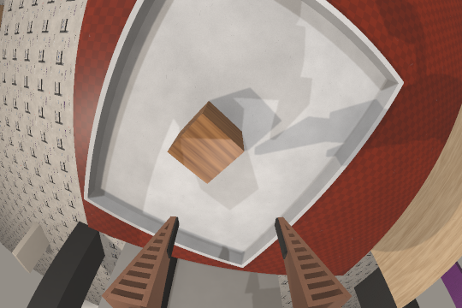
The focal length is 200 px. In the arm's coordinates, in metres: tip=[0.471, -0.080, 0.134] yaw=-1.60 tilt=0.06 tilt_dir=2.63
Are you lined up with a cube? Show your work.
Cube: at (208, 143)
Going straight down, the gripper lands at: (228, 168)
Offset right in the image ≈ -0.014 m
Offset up in the image ≈ 0.047 m
Image right, in the arm's axes = (cos(yaw), sin(yaw)) = (cos(-1.60), sin(-1.60)) = (-0.029, -1.000)
Image up, in the arm's axes = (-sin(yaw), cos(yaw)) = (1.000, -0.029)
Move = offset right * image right + offset up * image up = -0.014 * (-0.029, -1.000) + 0.047 * (1.000, -0.029) = (0.047, 0.013) m
Goal = tip + move = (0.471, -0.080) + (0.047, 0.013) = (0.518, -0.067) m
Length of the move = sqrt(0.047^2 + 0.013^2) = 0.049 m
Lined up (within 0.02 m)? 0.049 >= 0.02, so no
